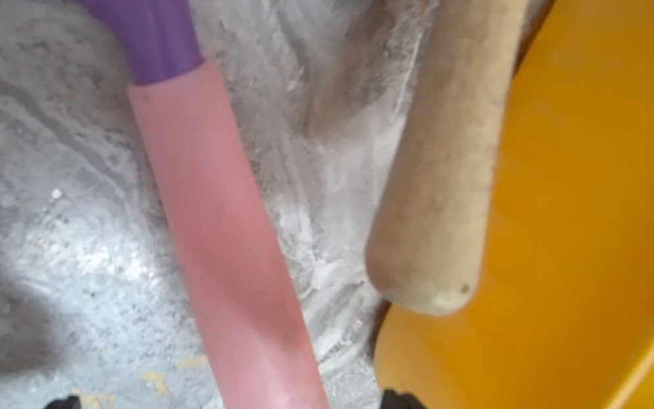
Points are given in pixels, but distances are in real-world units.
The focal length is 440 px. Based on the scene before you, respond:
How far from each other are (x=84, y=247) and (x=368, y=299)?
0.107 meters

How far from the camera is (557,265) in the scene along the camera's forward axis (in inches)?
5.23

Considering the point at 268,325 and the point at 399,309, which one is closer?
the point at 268,325

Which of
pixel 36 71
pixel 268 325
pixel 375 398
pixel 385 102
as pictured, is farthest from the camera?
pixel 375 398

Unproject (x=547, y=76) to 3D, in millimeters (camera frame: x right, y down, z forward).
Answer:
(62, -36, 144)

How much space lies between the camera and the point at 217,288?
84 mm

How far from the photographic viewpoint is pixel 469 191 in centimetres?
9.4

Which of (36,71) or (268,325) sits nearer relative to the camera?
(36,71)

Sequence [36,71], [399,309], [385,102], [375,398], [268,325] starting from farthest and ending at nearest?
1. [375,398]
2. [399,309]
3. [385,102]
4. [268,325]
5. [36,71]

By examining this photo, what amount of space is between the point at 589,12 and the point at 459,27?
66 mm

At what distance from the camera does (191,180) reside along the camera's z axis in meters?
0.075

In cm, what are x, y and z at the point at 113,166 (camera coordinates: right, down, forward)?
(-4.3, -0.7, 8.1)

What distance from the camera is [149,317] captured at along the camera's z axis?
106 mm

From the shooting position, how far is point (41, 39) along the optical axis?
0.062 metres

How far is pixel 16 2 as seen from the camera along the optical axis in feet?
0.189

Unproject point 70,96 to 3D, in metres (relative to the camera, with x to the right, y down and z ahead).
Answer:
(-0.045, -0.018, 0.069)

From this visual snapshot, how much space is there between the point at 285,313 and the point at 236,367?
0.048ft

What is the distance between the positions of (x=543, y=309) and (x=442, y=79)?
0.231 feet

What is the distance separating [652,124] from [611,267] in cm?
3.3

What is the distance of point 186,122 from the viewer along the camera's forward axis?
0.233ft

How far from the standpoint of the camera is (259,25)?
8.8 centimetres

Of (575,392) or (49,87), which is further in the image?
(575,392)
